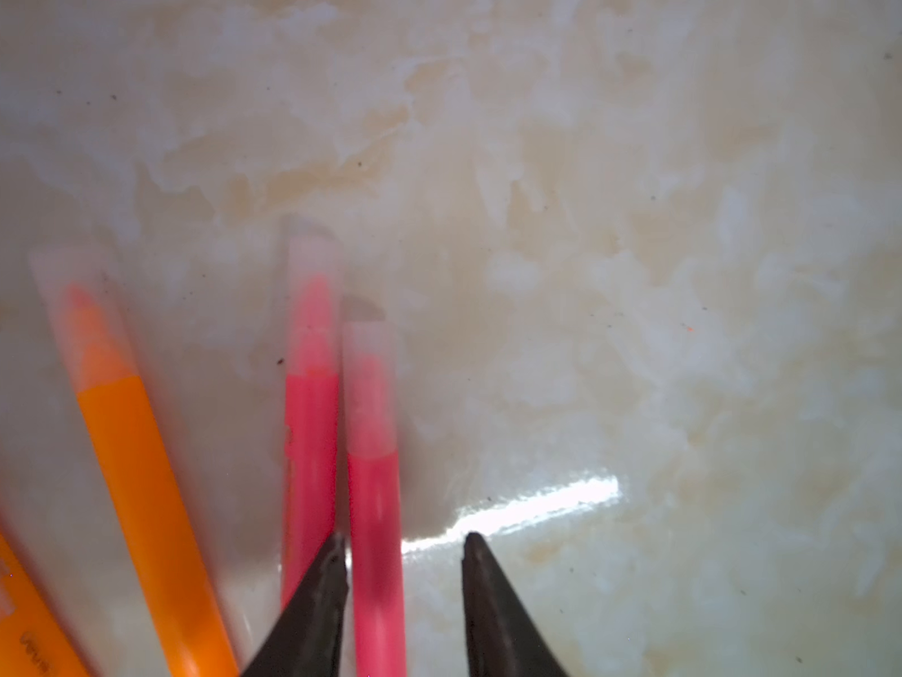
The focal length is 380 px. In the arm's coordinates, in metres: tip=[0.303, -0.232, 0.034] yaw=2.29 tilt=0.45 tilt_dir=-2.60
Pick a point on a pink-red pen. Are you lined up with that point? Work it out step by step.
Pink-red pen: at (365, 337)
Spot straight below the gripper: (393, 524)
Error right in the image ≈ -0.009 m
Error up in the image ≈ 0.050 m
Image right, in the arm's axes = (cos(yaw), sin(yaw)) = (cos(2.29), sin(2.29)) = (-0.659, 0.752)
Image up, in the arm's axes = (-sin(yaw), cos(yaw)) = (-0.752, -0.659)
Move = error right · image right + error up · image up = -0.009 · (-0.659, 0.752) + 0.050 · (-0.752, -0.659) = (-0.032, -0.040) m
Goal = tip + move = (0.303, -0.232) + (-0.032, -0.040) = (0.271, -0.272) m
Distance to move = √((-0.032)² + (-0.040)²) = 0.051 m
Lined up (within 0.02 m)? 0.051 ≥ 0.02, so no
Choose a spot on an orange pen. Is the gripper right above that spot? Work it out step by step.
Orange pen: at (75, 285)
Spot straight below the gripper: (393, 524)
Error right in the image ≈ -0.091 m
Error up in the image ≈ 0.064 m
Image right, in the arm's axes = (cos(yaw), sin(yaw)) = (cos(2.29), sin(2.29)) = (-0.659, 0.752)
Image up, in the arm's axes = (-sin(yaw), cos(yaw)) = (-0.752, -0.659)
Move = error right · image right + error up · image up = -0.091 · (-0.659, 0.752) + 0.064 · (-0.752, -0.659) = (0.012, -0.111) m
Goal = tip + move = (0.303, -0.232) + (0.012, -0.111) = (0.315, -0.343) m
Distance to move = √(0.012² + (-0.111)²) = 0.112 m
Lined up (within 0.02 m)? 0.112 ≥ 0.02, so no
